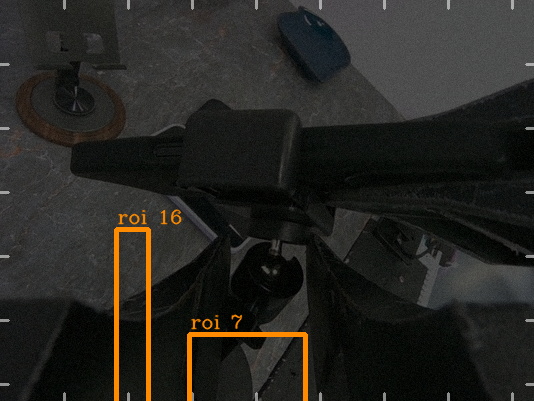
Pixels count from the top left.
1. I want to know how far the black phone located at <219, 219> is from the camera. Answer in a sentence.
Seen from the camera, the black phone located at <219, 219> lies at a depth of 33.4 centimetres.
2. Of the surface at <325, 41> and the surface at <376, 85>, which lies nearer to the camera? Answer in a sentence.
Between the surface at <376, 85> and the surface at <325, 41>, the nearer to the camera turns out to be the surface at <325, 41>.
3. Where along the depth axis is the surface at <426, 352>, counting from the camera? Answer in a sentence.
By my estimate, the surface at <426, 352> is 4.0 centimetres from the camera.
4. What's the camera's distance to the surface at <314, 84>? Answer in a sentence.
Measured from the camera, the surface at <314, 84> is 58.0 centimetres away.
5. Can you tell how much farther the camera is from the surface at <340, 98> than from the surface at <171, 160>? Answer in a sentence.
The surface at <340, 98> is farther from the camera than the surface at <171, 160> by 48.8 centimetres.
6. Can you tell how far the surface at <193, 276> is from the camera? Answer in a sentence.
The distance from the camera to the surface at <193, 276> is 9.7 centimetres.
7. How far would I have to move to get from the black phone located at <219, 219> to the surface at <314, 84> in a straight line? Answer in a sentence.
Measured in 3D, the distance from the black phone located at <219, 219> to the surface at <314, 84> is 35.9 centimetres.
